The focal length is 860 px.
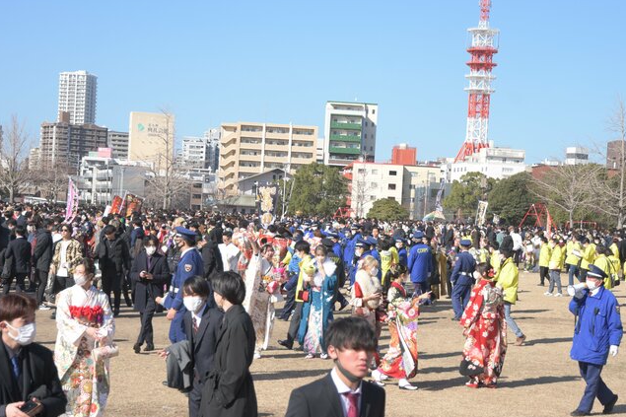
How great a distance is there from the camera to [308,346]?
489 inches

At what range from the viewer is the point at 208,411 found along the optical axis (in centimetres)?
558

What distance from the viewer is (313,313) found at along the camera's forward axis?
40.2ft

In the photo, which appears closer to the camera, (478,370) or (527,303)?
(478,370)

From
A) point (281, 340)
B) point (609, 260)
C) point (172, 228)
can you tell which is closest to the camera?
point (281, 340)

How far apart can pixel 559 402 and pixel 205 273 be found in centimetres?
582

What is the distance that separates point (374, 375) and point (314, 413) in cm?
711

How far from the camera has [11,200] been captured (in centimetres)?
5282

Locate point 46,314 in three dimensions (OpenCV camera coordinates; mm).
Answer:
(-4875, 1951, 15863)

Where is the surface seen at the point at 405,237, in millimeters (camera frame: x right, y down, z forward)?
(2805, 866, 26098)

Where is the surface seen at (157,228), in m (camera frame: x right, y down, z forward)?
(-4.04, 0.51, 22.46)

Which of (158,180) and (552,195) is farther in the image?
(158,180)

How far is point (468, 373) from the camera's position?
35.0ft

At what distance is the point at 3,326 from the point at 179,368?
1890 mm

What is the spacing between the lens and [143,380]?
33.6ft

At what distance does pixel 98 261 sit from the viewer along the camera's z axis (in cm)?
1689

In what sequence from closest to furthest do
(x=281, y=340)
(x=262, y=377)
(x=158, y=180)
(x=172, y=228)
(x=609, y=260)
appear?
(x=262, y=377), (x=281, y=340), (x=609, y=260), (x=172, y=228), (x=158, y=180)

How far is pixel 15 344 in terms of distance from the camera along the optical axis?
4360mm

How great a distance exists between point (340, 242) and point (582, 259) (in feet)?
20.3

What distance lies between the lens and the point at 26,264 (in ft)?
51.5

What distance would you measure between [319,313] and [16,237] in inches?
272

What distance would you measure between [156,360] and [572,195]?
43716 mm

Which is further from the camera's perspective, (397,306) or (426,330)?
(426,330)
